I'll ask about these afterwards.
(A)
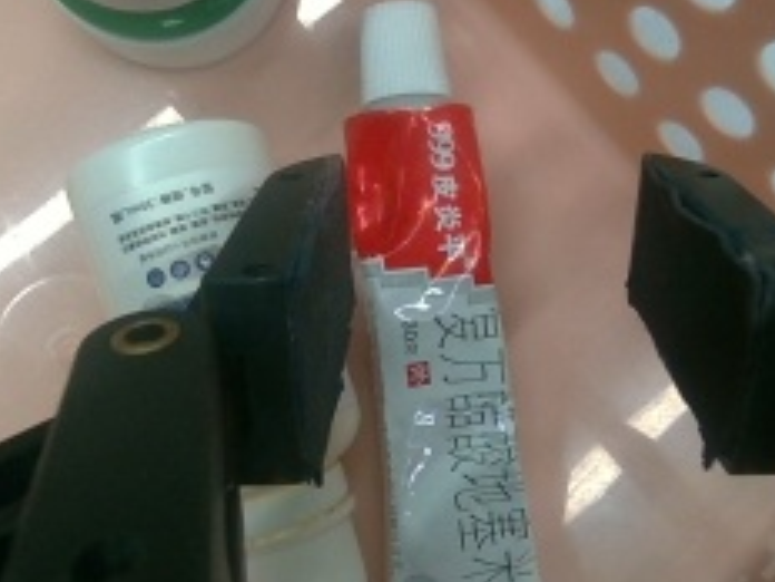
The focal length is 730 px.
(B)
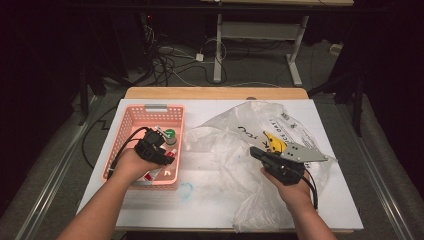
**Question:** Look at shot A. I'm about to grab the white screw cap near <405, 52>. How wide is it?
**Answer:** 12mm

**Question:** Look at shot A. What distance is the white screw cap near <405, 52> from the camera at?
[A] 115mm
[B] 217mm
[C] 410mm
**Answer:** [A]

